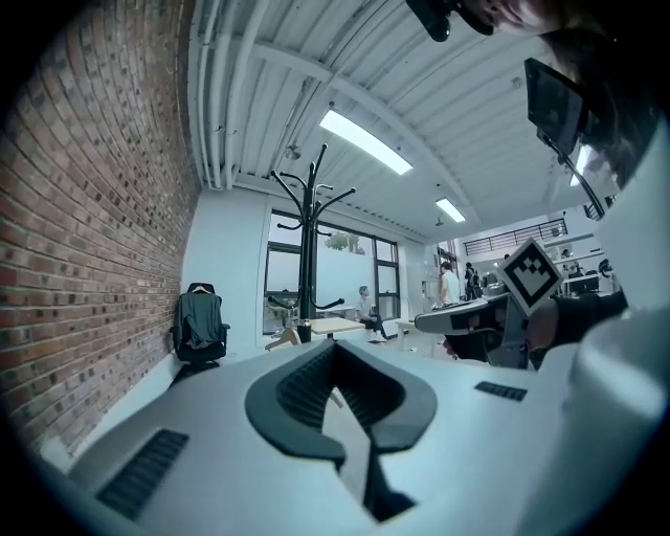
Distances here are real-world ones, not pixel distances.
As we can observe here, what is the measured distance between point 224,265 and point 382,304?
3.423 m

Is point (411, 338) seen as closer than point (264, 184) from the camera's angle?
No

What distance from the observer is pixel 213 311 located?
63.48 inches

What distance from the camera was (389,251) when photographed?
420.4cm

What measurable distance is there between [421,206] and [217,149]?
11.812ft

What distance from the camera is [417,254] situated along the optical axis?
4.367 meters

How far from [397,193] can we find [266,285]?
2.825 metres

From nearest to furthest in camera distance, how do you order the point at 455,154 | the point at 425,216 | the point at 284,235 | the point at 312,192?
the point at 312,192 → the point at 455,154 → the point at 284,235 → the point at 425,216

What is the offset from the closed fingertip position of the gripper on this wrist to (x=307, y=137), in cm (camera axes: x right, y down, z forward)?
(-34.3, -162.1, 147.4)

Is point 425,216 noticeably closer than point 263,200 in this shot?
No

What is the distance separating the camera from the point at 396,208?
321.6 cm

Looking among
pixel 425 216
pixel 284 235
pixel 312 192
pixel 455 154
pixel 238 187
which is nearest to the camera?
pixel 312 192

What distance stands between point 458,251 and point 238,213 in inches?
225.35

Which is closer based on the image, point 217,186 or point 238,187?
point 217,186

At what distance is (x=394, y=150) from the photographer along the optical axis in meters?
1.390

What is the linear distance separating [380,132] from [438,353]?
3226mm

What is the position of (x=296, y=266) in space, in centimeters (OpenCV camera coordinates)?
(-68.8, -0.9, 280.1)

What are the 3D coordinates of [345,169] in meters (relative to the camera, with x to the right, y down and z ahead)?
(0.167, -1.486, 2.166)

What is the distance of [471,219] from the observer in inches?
127.23

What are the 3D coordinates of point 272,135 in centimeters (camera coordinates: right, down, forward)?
(-75.1, -159.1, 151.0)

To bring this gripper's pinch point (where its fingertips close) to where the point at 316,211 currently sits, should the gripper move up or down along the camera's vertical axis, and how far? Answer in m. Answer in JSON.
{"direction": "up", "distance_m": 0.282}

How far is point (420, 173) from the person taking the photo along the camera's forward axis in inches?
81.88

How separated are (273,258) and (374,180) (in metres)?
2.126

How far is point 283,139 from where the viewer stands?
1595 mm

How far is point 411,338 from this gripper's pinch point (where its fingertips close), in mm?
3583

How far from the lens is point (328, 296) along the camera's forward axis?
9.868 feet

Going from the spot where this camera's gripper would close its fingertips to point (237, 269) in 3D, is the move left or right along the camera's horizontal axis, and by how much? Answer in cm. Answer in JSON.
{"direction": "left", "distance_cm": 138.1}
